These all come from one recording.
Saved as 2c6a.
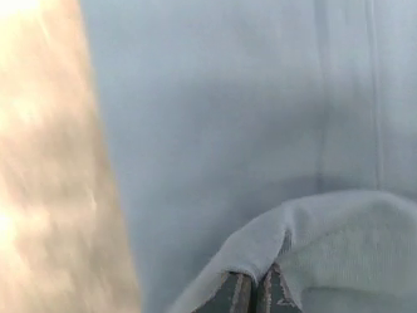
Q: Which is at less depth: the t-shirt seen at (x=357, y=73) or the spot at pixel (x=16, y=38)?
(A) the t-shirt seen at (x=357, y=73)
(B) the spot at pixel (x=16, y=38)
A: B
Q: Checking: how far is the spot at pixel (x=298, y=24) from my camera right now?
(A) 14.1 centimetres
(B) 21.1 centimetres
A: B
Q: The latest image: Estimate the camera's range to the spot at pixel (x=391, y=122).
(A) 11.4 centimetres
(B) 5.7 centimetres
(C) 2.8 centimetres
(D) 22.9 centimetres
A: D
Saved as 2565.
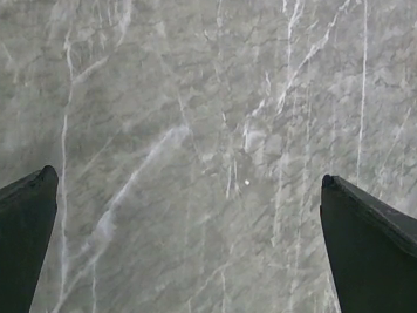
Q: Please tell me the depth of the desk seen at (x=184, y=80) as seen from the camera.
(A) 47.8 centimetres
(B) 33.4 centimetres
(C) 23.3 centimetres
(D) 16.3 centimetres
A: B
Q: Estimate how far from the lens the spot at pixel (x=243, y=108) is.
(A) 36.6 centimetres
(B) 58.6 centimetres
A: A
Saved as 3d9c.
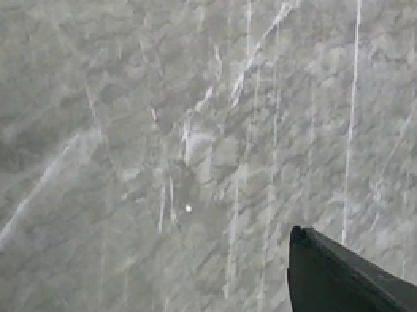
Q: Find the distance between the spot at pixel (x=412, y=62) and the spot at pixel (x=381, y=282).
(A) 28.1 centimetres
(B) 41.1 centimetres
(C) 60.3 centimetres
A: B
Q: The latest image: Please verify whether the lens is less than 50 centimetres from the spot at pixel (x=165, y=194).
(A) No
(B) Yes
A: B
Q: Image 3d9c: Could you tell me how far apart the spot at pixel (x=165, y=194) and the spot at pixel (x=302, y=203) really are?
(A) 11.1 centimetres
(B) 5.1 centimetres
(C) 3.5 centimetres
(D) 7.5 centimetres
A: A
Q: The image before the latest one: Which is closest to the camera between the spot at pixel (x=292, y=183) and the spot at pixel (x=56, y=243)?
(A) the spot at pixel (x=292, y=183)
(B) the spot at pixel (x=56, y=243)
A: B
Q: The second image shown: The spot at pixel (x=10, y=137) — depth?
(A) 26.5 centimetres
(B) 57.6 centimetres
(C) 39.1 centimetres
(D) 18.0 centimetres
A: A
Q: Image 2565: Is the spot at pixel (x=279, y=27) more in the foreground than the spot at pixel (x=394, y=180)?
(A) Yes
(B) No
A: A
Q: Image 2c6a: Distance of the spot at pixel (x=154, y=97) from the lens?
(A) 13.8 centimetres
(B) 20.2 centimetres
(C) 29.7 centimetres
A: B
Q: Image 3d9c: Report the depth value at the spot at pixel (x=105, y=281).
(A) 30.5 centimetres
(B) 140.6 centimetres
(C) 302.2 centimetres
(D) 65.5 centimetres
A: A
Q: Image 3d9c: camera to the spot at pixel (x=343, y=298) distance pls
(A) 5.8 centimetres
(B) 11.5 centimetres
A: B
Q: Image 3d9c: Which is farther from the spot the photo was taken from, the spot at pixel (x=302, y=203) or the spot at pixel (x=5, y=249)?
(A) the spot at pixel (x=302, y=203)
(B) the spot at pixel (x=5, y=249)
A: A
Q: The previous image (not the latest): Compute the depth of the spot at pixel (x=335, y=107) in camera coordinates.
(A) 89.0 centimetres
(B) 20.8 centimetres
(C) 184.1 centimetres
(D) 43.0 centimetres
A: D
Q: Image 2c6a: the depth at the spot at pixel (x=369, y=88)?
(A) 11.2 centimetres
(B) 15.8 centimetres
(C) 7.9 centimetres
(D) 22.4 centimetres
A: D
